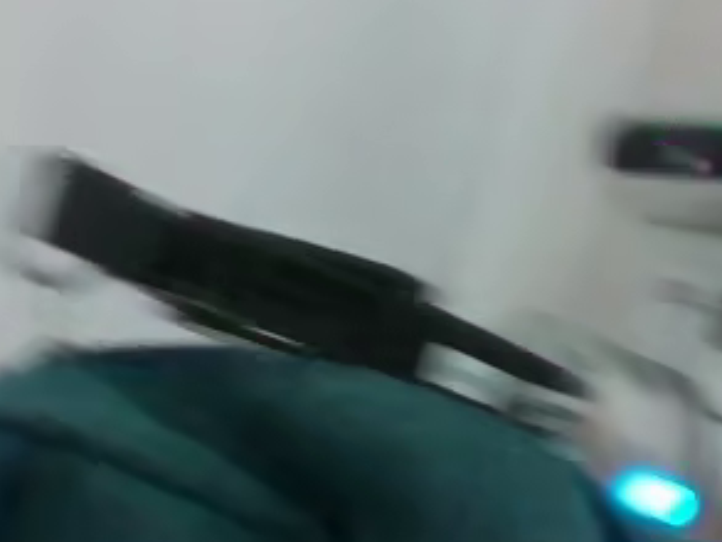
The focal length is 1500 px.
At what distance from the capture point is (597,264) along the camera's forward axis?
1.578 m

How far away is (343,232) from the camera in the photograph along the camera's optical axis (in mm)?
1026

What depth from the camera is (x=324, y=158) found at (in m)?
0.964

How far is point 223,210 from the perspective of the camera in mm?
861

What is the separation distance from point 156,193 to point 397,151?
0.310 m

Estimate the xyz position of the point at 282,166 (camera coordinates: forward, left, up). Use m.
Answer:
(0.914, 0.048, 0.064)

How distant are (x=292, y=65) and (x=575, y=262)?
2.400ft

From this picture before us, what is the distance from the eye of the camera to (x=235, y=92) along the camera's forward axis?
83.7 cm

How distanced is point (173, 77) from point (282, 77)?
11.7 centimetres

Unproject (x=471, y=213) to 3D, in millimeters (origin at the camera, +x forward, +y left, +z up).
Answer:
(1242, -91, 48)

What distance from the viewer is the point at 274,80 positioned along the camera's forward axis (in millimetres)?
874

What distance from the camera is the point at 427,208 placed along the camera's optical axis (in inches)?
45.21

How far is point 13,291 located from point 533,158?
28.56 inches

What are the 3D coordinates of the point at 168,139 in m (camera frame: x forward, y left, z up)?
(0.786, 0.100, 0.069)

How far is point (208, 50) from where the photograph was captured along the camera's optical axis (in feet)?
2.613

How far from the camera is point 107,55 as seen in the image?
2.348ft
